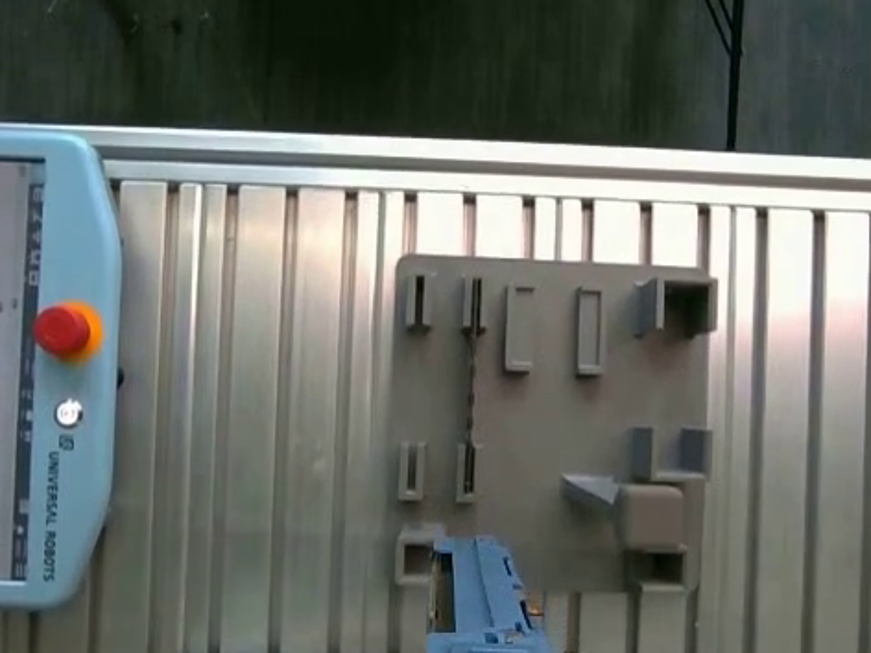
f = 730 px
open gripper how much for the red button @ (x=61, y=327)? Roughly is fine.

3 centimeters.

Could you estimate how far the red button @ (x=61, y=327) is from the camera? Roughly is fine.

42 centimeters.

